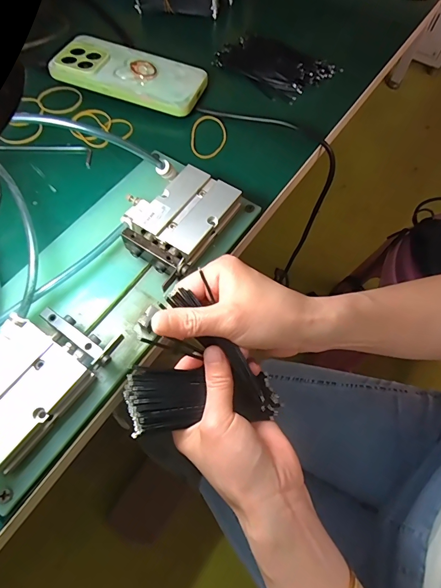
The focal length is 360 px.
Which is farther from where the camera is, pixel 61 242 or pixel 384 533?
pixel 384 533

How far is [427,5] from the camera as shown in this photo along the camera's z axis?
1.650 ft

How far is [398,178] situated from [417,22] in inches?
37.54

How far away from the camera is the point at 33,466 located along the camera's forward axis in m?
0.221

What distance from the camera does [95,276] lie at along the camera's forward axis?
0.915 feet

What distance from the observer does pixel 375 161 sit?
1373 mm

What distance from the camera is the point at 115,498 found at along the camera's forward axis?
843mm

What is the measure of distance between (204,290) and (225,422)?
0.089 m

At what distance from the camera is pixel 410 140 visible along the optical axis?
144.2cm

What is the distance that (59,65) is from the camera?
0.364 meters

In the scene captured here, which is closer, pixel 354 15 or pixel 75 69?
pixel 75 69

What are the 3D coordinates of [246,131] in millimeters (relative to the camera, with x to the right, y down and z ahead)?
(27, -165, 363)

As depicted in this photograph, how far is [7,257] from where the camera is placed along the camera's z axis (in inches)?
11.36

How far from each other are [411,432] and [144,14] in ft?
1.989

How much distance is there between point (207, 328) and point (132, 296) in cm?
7.7

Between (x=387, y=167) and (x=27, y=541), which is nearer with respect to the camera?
(x=27, y=541)

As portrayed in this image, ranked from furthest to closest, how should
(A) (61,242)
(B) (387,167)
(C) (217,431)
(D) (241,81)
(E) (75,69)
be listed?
1. (B) (387,167)
2. (D) (241,81)
3. (E) (75,69)
4. (A) (61,242)
5. (C) (217,431)

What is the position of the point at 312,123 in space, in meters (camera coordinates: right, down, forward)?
(0.094, -0.174, 0.366)

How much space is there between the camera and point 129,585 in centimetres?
79.0

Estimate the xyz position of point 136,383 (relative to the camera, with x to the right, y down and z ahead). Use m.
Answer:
(-0.057, 0.061, 0.243)

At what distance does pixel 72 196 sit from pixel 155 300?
0.455 feet

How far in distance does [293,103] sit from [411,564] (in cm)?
46.6

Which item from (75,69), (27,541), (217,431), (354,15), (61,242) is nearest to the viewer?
(217,431)
